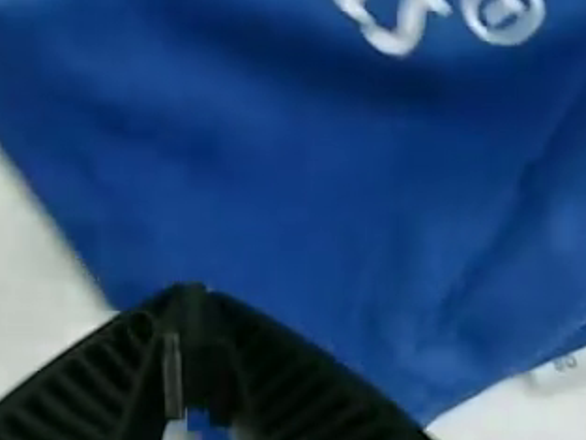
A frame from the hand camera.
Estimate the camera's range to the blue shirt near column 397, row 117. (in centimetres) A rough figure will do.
17 centimetres
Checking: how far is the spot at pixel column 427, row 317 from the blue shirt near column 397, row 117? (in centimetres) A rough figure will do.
4 centimetres
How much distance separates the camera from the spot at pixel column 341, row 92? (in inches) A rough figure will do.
6 inches
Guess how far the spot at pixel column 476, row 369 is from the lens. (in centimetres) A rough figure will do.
17 centimetres
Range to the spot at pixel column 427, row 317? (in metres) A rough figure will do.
0.17 metres
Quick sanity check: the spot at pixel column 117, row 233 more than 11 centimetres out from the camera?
yes
